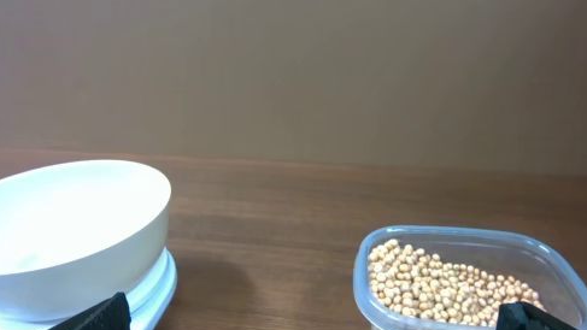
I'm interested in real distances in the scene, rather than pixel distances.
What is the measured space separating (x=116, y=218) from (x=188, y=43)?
30.9 cm

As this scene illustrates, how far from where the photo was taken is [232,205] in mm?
515

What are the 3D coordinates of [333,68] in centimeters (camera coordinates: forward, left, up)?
(56.9, -5.9, 14.1)

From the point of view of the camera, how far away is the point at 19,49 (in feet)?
2.096

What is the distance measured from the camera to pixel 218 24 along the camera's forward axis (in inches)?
22.52

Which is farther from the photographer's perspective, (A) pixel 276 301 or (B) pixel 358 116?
(B) pixel 358 116

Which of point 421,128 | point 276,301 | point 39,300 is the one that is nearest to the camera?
point 39,300

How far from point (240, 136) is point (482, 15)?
392 millimetres

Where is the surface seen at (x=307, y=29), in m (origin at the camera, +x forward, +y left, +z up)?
(0.553, -0.022, 0.190)

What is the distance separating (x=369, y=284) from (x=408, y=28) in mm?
390

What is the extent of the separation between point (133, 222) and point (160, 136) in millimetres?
309

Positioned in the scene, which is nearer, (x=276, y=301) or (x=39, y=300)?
(x=39, y=300)

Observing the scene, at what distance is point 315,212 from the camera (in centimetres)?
49.4

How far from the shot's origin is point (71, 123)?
679 mm

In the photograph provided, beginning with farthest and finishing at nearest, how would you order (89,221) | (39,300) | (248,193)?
(248,193), (89,221), (39,300)

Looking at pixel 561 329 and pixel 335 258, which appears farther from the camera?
pixel 335 258

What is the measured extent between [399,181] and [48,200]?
42.9 centimetres

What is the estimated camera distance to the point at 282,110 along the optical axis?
0.609 meters

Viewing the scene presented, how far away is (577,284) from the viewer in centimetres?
25.7

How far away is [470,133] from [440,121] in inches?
1.97

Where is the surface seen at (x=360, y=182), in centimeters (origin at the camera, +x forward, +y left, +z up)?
(56.6, -9.9, -2.6)

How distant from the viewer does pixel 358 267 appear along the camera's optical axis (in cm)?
28.2

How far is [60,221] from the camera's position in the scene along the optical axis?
0.376 meters
